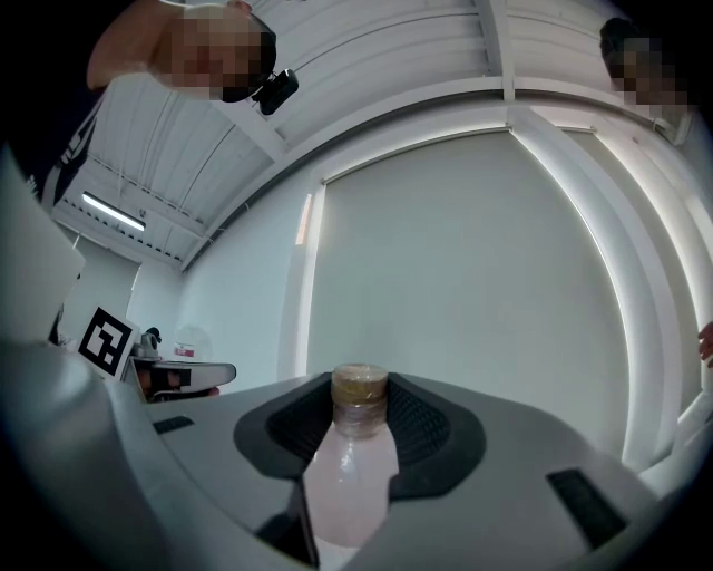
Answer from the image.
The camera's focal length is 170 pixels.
As seen in the photo, which lies farther from the camera: the spot at [322, 352] or the spot at [438, 271]? Answer in a sentence.
Answer:
Between the spot at [322, 352] and the spot at [438, 271], the more distant from the lens is the spot at [322, 352].
What distance separates the spot at [241, 245] from the camera? Answer in a sentence.
Answer:
Seen from the camera, the spot at [241, 245] lies at a depth of 53.6 inches.
What's the camera's distance to the spot at [252, 158]? Answer in a sentence.
Answer:
The distance between the lens and the spot at [252, 158] is 50.1 inches.
Which one is farther, camera-wise: the spot at [290, 321] or the spot at [345, 189]? Answer in a sentence.
Answer:
Ranking the spot at [290, 321] and the spot at [345, 189] by depth, the farther comes out as the spot at [345, 189].
In this picture, how far from the camera is the spot at [242, 355]? Answer in a sentence.
Answer:
The distance from the camera to the spot at [242, 355] is 33.6 inches.
